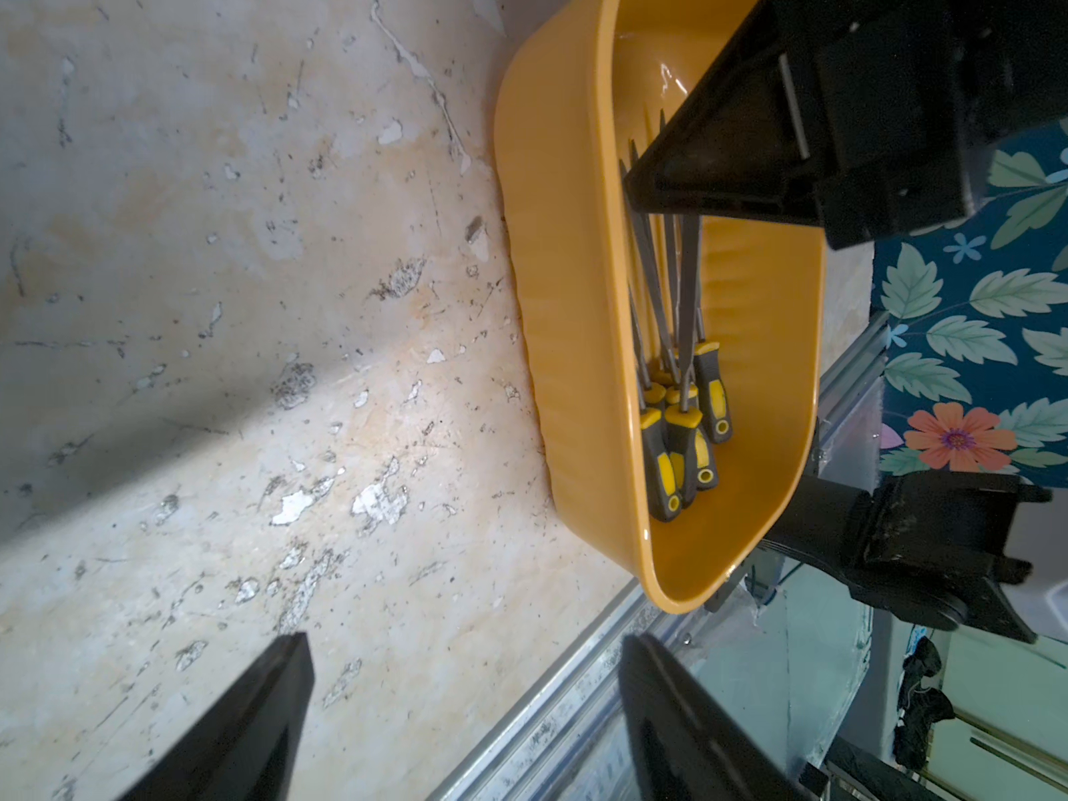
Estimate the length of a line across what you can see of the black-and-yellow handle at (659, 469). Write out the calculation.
Actual span ≈ 6.1 cm
Endpoints: (650, 407), (668, 521)
Span in pixels = √((668 − 650)² + (521 − 407)²) = 115 px
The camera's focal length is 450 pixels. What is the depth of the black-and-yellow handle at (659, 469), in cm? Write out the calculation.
Distance = focal length × actual span ÷ span in pixels = 450 × 6.1 ÷ 115 = 23.9 cm
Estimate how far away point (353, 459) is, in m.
0.170
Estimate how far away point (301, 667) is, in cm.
9.0
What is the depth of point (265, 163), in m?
0.138
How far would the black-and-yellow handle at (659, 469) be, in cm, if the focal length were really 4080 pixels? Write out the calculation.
Distance = focal length × actual span ÷ span in pixels = 4080 × 6.1 ÷ 115 = 216.4 cm
